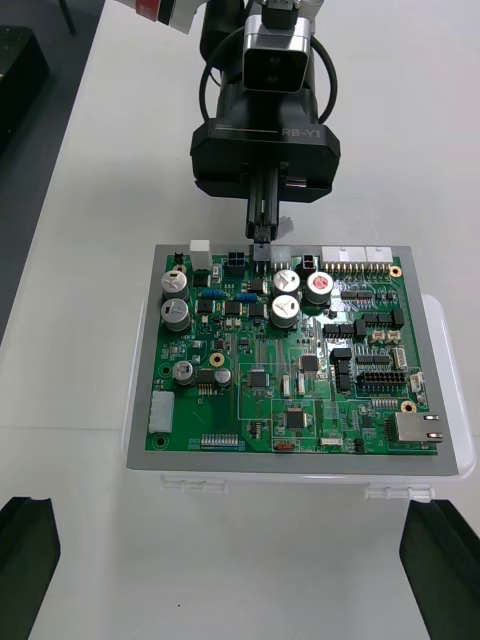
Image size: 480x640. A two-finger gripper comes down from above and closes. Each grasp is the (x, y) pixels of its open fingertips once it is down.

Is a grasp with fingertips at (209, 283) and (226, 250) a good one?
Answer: No

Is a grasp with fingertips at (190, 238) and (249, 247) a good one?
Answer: No

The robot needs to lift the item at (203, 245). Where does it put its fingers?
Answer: [[171, 257], [232, 265]]

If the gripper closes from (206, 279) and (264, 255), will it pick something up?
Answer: No

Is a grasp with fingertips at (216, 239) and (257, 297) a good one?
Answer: No

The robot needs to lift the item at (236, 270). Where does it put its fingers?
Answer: [[235, 240], [238, 295]]

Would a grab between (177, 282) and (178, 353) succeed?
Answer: No

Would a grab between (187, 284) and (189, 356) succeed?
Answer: No

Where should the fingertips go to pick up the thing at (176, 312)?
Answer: [[144, 324], [210, 309]]

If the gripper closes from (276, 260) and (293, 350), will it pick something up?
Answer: Yes

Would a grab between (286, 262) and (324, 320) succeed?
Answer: No

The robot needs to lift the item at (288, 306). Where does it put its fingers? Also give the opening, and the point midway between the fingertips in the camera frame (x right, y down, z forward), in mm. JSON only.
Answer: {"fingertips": [[283, 342], [284, 267]], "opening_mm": 57, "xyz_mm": [34, -12, 268]}

